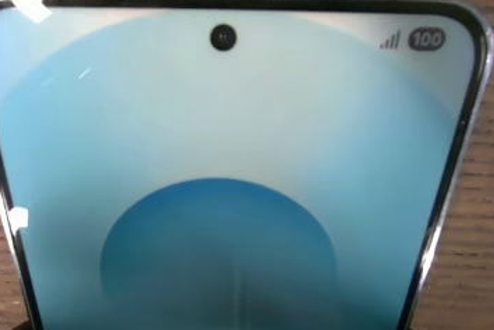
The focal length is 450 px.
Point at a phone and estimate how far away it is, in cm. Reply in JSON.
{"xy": [226, 130], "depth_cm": 6.3}
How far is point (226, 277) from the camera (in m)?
0.076
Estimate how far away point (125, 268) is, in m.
0.075
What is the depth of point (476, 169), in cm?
8.0
